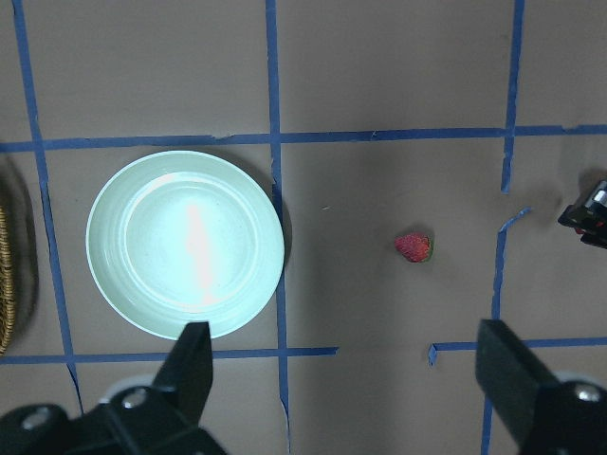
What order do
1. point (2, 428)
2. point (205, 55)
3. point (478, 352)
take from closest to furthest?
point (2, 428), point (478, 352), point (205, 55)

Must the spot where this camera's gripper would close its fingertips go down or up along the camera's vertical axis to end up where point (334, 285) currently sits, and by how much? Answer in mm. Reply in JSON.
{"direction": "down", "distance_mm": 25}

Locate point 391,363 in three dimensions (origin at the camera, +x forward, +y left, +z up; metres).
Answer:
(0.495, -0.089, -0.154)

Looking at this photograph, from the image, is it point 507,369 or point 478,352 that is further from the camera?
point 478,352

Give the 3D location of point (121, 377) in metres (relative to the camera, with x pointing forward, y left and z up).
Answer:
(0.491, 0.210, -0.169)

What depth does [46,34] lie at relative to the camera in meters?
0.41

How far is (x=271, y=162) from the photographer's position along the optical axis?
0.44 m

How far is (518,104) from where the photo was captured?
43.5 cm

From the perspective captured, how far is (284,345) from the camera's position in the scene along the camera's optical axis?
0.49 metres

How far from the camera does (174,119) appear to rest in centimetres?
43.1

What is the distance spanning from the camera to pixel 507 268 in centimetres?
47.4

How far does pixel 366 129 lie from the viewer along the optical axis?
1.433ft

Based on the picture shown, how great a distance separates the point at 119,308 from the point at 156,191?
0.12 metres

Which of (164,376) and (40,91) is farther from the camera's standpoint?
(40,91)

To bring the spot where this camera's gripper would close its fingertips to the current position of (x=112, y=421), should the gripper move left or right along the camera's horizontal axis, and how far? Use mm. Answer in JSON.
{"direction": "left", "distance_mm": 54}

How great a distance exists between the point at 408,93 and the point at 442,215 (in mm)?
128

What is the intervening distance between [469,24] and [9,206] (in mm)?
485

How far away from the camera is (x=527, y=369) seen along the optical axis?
0.376 feet

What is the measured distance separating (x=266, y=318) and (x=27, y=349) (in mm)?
261

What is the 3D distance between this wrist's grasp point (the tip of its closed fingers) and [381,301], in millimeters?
329

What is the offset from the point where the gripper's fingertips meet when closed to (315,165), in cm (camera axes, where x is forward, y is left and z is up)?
(28.4, 0.7, 9.9)

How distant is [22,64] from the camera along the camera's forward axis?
0.42 meters

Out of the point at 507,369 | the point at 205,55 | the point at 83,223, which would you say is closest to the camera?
the point at 507,369

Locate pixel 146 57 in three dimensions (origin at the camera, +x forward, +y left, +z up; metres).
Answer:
(0.418, 0.155, 0.159)

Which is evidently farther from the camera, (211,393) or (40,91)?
(211,393)

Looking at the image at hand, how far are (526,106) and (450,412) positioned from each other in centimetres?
34.6

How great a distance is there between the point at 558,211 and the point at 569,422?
16.66 inches
